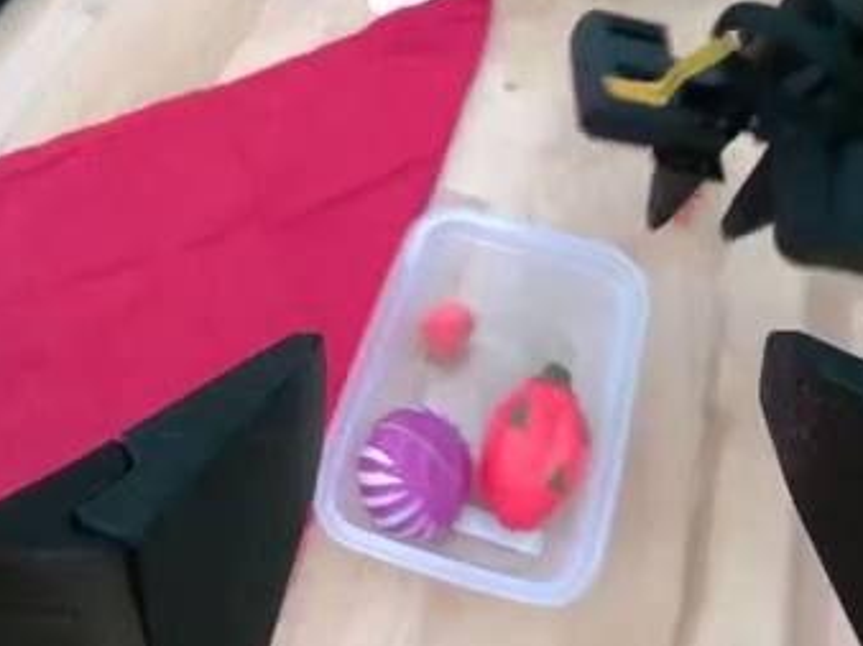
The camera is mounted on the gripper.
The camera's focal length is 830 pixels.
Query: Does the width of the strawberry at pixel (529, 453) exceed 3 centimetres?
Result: yes
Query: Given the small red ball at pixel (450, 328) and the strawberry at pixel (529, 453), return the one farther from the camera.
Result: I think the small red ball.
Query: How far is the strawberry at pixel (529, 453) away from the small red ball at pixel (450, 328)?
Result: Straight line: 8.7 centimetres.
